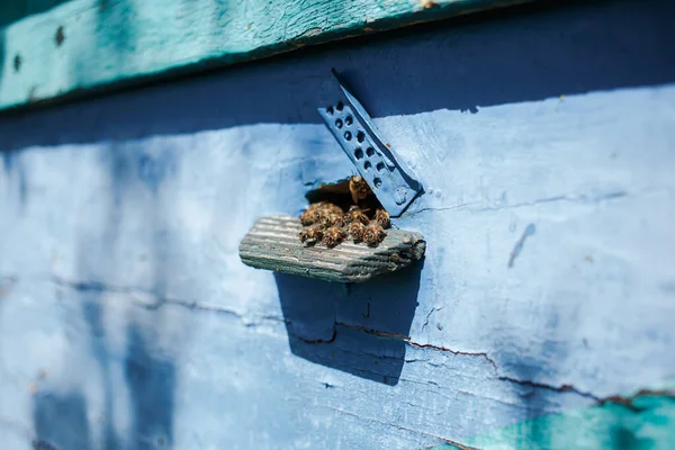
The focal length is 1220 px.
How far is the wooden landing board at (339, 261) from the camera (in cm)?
58.6
